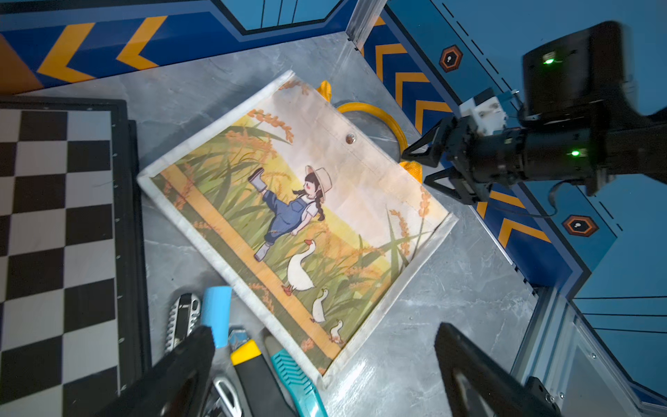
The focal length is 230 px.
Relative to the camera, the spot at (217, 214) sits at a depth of 30.8 cm.
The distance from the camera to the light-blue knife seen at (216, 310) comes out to 25.6 cm.
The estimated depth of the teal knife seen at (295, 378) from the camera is 27.1 cm.
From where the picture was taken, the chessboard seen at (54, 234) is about 21.5 cm away.
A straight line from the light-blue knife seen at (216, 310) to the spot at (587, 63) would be 41.0 cm long.
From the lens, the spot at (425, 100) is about 56.0 cm away.
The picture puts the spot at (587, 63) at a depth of 19.6 cm.
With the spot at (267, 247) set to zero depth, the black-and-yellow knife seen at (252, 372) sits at -5.4 cm.
